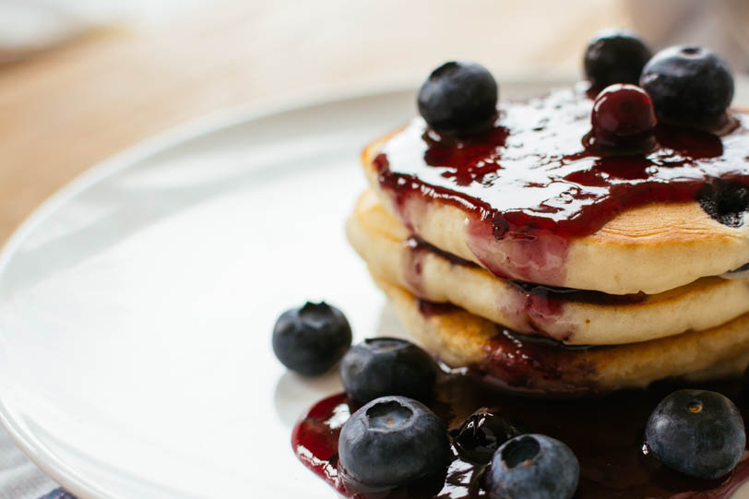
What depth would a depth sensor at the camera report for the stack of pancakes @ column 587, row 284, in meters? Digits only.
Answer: 0.202
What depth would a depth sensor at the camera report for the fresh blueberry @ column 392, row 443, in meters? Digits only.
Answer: 0.189
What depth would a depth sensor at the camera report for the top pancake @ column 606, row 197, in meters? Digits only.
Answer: 0.202
